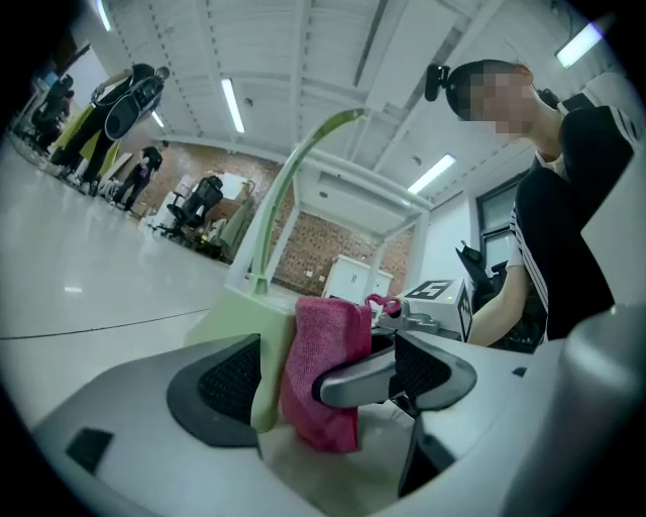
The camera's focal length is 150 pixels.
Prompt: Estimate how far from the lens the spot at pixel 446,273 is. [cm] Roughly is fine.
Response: About 231 cm from the camera.

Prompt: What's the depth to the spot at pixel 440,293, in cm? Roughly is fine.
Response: The depth is 15 cm.

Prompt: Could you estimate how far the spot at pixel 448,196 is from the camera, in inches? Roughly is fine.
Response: Somewhere near 104 in.

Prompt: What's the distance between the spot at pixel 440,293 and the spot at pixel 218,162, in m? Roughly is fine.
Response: 4.48 m or so.

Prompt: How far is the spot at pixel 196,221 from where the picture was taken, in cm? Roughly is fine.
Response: Depth: 178 cm.

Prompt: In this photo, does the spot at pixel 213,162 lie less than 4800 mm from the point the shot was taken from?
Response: yes

